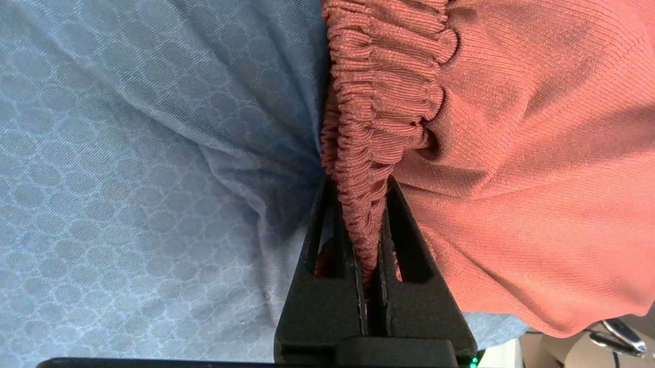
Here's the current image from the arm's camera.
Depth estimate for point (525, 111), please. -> 14.0 cm.
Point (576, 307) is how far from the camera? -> 21.3 cm.
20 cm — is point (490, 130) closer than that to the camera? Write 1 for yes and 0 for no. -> 1
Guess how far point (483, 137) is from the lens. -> 13.1 cm.
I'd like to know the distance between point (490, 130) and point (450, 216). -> 4.4 cm.
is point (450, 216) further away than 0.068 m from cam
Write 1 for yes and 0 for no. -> 1
